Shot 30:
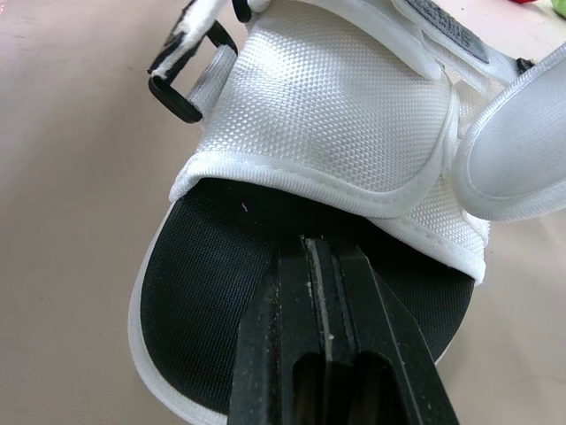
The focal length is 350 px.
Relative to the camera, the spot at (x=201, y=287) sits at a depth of 91 millimeters.
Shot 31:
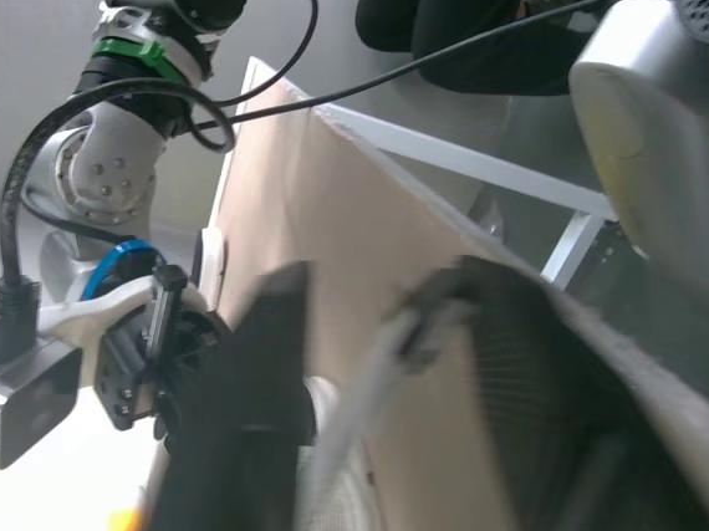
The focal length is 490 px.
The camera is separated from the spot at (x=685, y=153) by 259 millimeters.
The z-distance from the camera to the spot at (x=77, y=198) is 243 millimeters.
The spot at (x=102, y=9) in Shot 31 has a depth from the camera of 285 millimeters.
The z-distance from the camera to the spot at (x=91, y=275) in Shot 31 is 236 millimeters.
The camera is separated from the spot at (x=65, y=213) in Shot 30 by 123 millimeters.
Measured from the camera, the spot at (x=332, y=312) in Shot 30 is 61 millimeters away.
